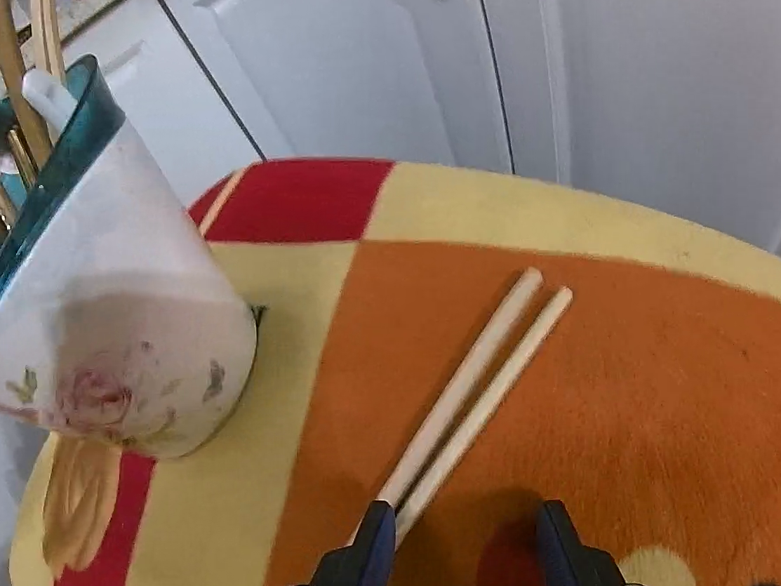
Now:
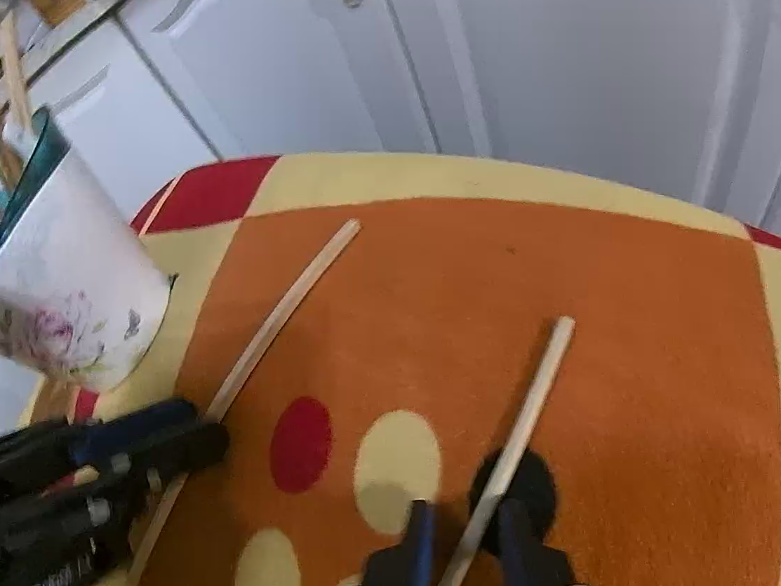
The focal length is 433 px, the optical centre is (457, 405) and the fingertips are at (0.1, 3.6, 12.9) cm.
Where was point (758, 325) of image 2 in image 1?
out of view
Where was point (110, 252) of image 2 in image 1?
[182, 283]
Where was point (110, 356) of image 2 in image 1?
[183, 423]
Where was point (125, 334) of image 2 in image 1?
[205, 394]
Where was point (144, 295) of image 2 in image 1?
[228, 337]
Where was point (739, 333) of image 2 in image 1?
out of view
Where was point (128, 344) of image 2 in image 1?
[208, 407]
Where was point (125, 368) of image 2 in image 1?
[201, 435]
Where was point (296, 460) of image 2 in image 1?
out of view
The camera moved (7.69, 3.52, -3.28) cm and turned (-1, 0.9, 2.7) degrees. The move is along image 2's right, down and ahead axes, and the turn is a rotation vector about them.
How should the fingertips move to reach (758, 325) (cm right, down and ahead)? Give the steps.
In image 1: out of view, so can't triangulate
Depth: about 12.9 cm
Right of the camera: about 11.0 cm
Down from the camera: about -3.0 cm
From the fingertips = (right, down, depth) - fingertips = (11.0, -3.0, 12.9) - (0.1, 3.6, 12.9) = (10.9, -6.6, 0.0) cm
Between the fingers? no
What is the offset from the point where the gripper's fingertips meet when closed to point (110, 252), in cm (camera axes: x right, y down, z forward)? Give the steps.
In image 1: (182, 283)
Lens distortion: too large to triangulate
Depth: about 15.6 cm
Right of the camera: about -17.6 cm
Down from the camera: about -7.7 cm
From the fingertips = (right, down, depth) - fingertips = (-17.6, -7.7, 15.6) - (0.1, 3.6, 12.9) = (-17.7, -11.3, 2.7) cm
Between the fingers? no
